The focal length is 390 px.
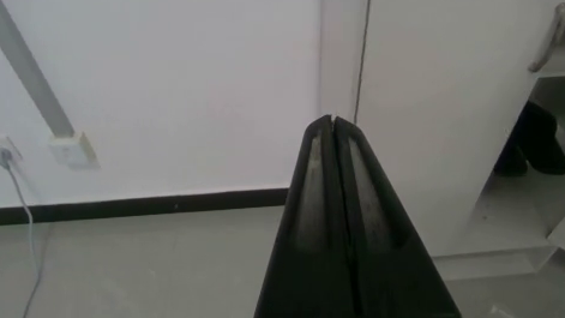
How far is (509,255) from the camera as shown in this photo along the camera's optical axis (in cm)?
96.5

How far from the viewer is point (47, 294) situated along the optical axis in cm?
99.5

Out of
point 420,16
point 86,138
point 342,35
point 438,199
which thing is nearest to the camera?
point 420,16

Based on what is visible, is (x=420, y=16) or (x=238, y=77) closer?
(x=420, y=16)

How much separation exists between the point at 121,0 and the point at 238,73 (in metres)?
0.243

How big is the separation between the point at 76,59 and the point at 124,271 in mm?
539

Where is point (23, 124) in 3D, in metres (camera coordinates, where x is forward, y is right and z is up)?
(0.874, -0.562, 0.076)

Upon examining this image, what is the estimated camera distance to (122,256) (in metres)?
1.045

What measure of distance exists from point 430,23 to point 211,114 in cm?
55.3

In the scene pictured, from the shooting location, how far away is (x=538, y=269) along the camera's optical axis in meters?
0.949

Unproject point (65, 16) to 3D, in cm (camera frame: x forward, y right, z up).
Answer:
(70.0, -38.2, 25.2)

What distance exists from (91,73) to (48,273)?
56.1 cm

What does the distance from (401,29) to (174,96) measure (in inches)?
21.37

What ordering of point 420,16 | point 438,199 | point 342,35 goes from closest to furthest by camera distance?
1. point 420,16
2. point 342,35
3. point 438,199

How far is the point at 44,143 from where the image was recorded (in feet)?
2.994

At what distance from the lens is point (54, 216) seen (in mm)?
1103

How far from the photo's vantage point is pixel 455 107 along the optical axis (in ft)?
1.719

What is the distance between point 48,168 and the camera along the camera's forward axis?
3.195 feet

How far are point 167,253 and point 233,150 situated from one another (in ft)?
1.089

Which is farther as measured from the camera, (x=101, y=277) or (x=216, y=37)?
(x=101, y=277)

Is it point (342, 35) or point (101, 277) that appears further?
point (101, 277)

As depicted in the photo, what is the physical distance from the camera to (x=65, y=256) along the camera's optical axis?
1053 mm

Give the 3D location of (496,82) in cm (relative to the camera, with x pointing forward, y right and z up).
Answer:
(49.9, 28.0, 10.1)
